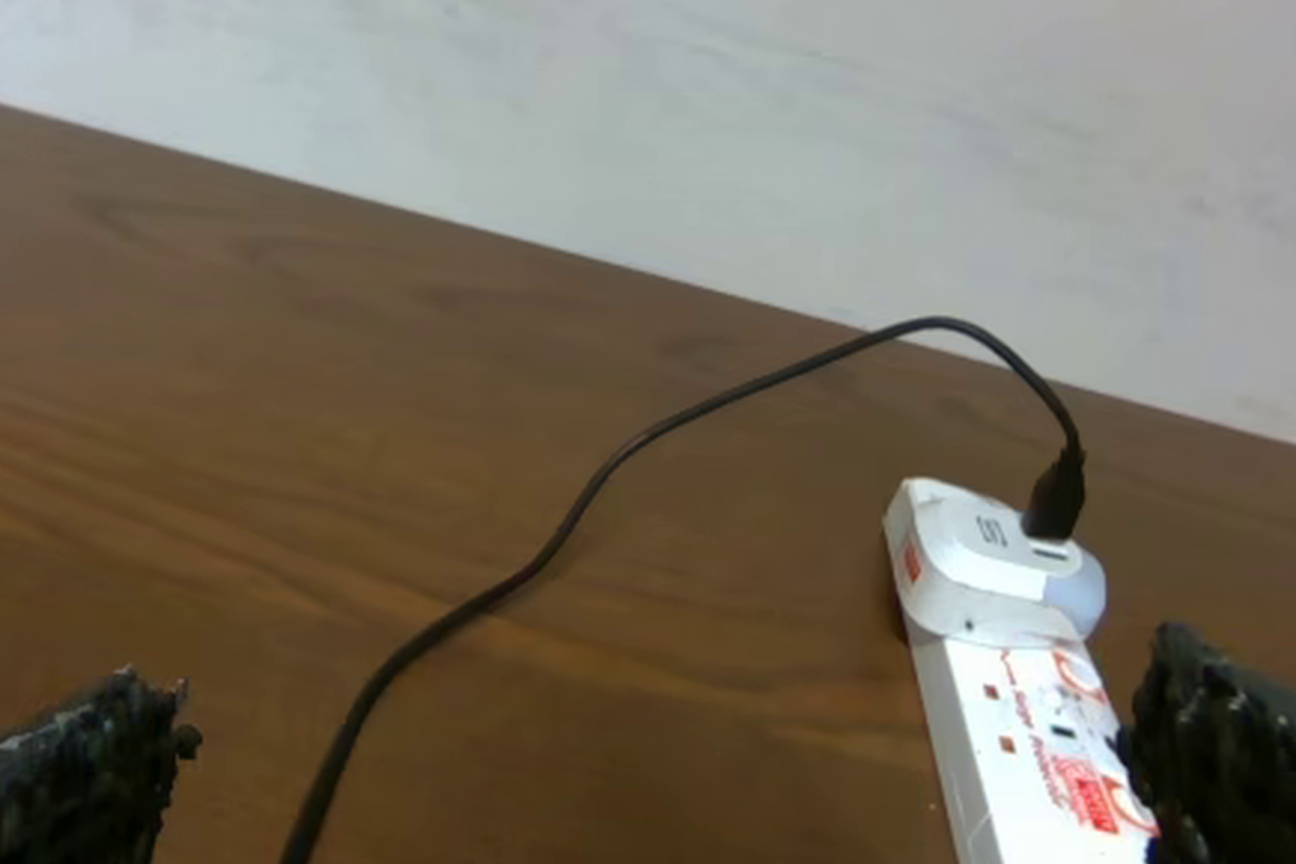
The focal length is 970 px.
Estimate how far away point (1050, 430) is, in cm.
53.3
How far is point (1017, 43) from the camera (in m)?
0.531
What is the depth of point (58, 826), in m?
0.076
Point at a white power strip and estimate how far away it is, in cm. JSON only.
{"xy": [999, 591], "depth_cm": 32.8}
